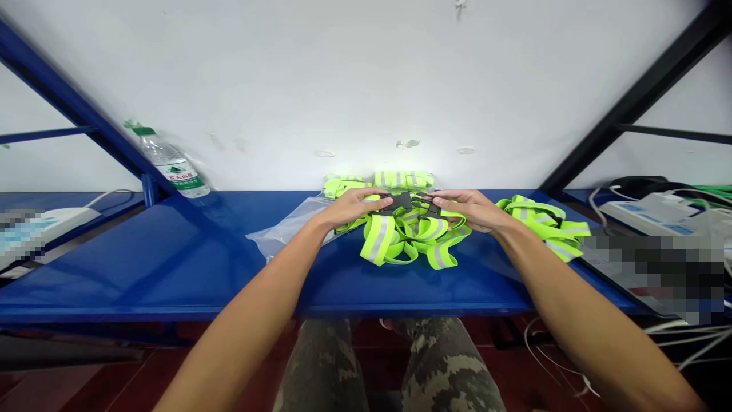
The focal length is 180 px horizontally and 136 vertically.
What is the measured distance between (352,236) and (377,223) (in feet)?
0.42

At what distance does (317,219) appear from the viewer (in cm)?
26.9

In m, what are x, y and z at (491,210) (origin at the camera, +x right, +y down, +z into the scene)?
(0.183, 0.007, 0.260)

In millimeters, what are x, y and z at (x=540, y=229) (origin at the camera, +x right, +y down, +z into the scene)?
(315, 55, 322)

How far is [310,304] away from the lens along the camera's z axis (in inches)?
11.50

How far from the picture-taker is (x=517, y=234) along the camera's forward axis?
25.5cm

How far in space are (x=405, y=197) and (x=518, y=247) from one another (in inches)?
7.32

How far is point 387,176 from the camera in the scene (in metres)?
0.46

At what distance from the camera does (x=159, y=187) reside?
0.51 meters

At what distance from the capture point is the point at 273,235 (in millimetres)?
337

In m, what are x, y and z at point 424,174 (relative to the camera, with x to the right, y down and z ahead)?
(0.150, -0.109, 0.454)

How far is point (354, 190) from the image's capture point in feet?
0.99

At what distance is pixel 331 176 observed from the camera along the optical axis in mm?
493

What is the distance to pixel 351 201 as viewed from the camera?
28.9 cm

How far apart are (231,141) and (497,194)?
2.641 feet
